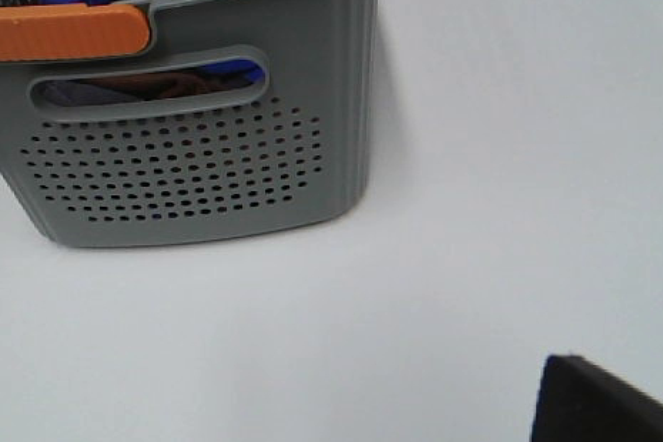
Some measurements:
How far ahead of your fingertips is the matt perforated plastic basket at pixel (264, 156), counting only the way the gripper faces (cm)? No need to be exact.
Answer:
Approximately 29 cm
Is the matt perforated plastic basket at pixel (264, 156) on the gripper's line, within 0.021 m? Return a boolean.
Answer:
False
